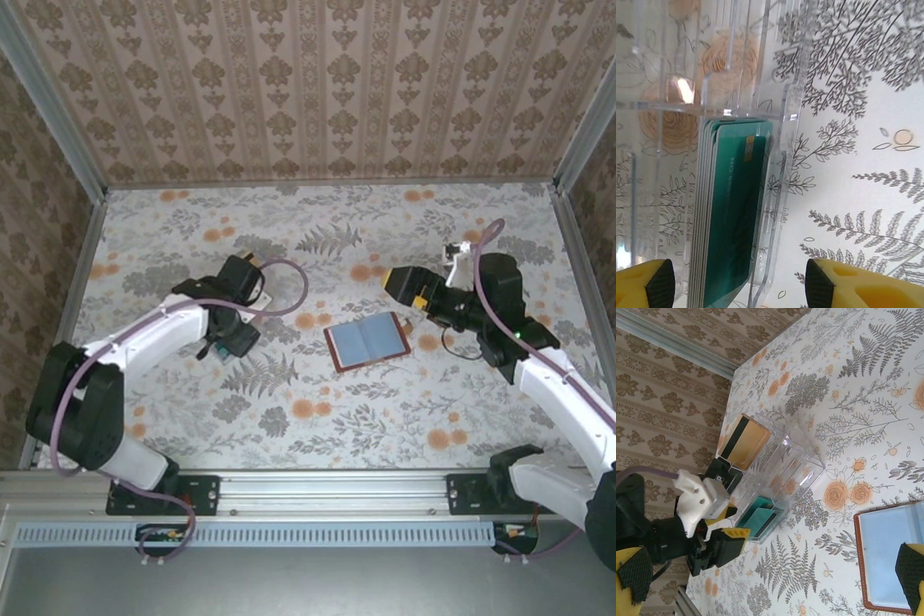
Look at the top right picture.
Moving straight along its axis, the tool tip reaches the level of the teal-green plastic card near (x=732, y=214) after 2.8 centimetres.
